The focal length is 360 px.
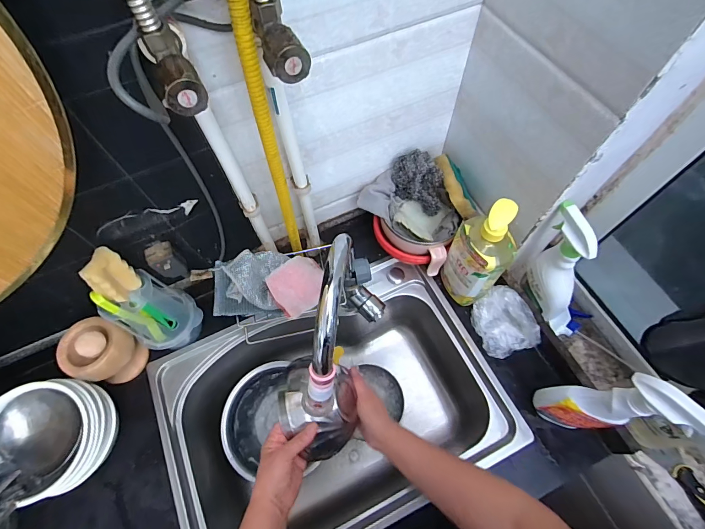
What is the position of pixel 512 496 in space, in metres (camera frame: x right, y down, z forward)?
(0.173, 0.252, 0.385)

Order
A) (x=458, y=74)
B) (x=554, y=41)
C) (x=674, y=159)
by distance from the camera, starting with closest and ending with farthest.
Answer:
(x=554, y=41)
(x=674, y=159)
(x=458, y=74)

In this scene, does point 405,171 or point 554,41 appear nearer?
point 554,41

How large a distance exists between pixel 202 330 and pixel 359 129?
1.591ft

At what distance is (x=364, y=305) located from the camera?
25.42 inches

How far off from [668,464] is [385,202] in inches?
25.26

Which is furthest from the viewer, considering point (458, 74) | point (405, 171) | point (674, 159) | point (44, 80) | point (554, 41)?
point (405, 171)

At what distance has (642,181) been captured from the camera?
0.49 meters

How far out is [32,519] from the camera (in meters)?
0.59

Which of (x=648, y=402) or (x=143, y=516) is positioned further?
(x=143, y=516)

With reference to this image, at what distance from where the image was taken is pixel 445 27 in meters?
0.49

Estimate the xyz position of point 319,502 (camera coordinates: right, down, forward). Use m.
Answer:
(-0.069, 0.492, 0.735)

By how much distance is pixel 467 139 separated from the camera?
627mm

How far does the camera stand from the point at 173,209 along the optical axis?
1.765 ft

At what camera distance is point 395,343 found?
842 mm

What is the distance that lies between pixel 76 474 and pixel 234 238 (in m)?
0.42

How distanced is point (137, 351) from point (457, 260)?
1.985ft

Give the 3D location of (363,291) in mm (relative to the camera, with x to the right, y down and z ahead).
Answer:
(20, 50, 653)

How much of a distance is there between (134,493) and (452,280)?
0.66 m

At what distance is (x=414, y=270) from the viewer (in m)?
0.75

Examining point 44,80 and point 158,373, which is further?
point 158,373

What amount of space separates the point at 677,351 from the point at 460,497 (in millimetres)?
352

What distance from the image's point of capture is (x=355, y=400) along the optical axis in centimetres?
55.9
